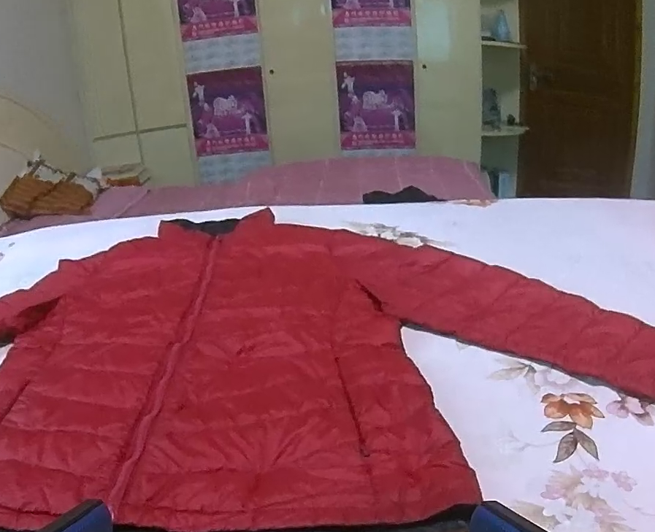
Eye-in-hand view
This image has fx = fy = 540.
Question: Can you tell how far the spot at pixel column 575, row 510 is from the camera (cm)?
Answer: 34 centimeters

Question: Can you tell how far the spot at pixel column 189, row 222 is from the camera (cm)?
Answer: 87 centimeters

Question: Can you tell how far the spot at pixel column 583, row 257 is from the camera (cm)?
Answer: 72 centimeters

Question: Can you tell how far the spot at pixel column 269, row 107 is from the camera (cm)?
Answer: 267 centimeters

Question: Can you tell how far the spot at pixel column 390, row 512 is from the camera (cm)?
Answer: 34 centimeters

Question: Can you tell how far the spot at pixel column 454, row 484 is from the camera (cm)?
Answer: 35 centimeters

